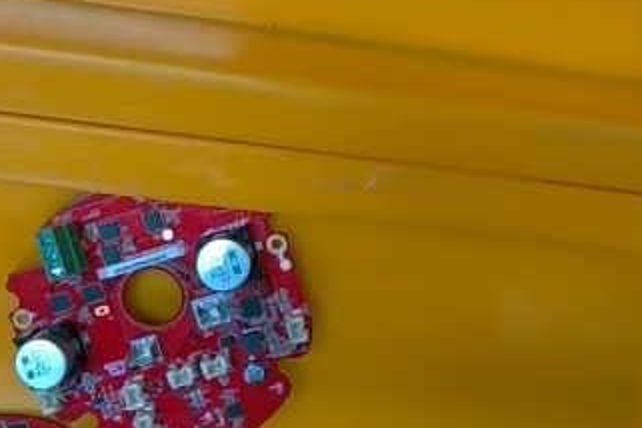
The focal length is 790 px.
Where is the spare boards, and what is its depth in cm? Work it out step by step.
Position in the image: (157, 321)
Edges: (13, 312), (307, 347)
Apparent span = sqrt((307 - 13)^2 + (347 - 312)^2) = 296 px
Real span ≈ 9.4 cm
Distance from the camera = focal length * real span / apparent span = 790 * 9.4 / 296 = 25.1 cm
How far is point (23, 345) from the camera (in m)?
0.24
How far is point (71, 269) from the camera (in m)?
0.24
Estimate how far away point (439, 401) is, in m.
0.27
